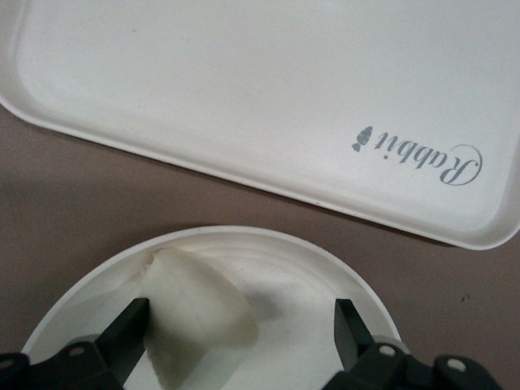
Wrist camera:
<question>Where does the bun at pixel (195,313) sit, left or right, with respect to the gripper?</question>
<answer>Left.</answer>
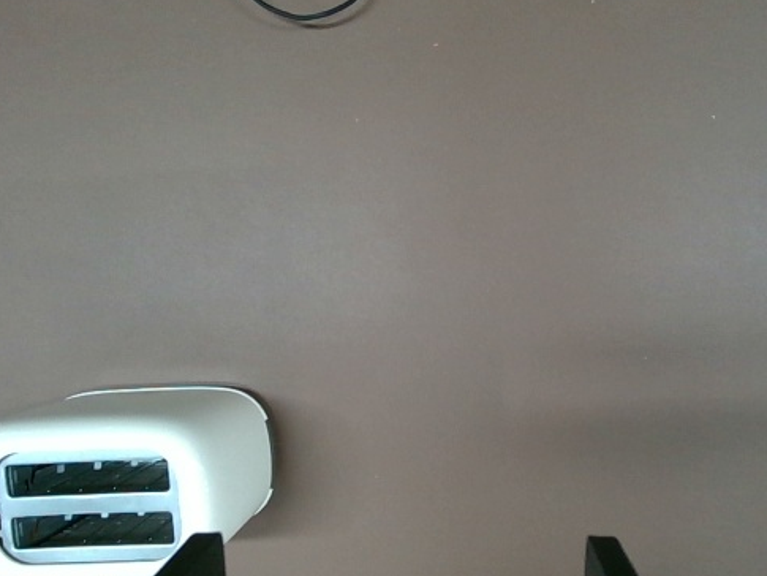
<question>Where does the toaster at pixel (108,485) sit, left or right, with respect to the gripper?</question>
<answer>Left.</answer>
